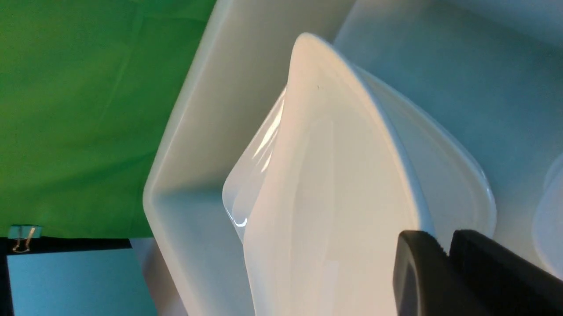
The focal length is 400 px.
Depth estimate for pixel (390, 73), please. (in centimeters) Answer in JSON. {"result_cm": 41.9}
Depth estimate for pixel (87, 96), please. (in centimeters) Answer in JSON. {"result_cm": 41.8}
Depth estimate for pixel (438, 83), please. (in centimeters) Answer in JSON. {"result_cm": 37.8}
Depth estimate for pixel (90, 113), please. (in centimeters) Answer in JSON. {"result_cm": 43.2}
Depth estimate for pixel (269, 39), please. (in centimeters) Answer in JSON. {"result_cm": 43.5}
